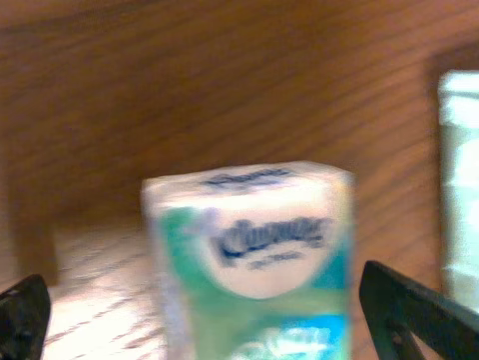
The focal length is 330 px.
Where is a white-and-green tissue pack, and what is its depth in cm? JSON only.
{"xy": [251, 223], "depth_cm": 7.7}
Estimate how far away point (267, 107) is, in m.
0.10
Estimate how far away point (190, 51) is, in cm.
9.6
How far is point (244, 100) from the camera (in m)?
0.10
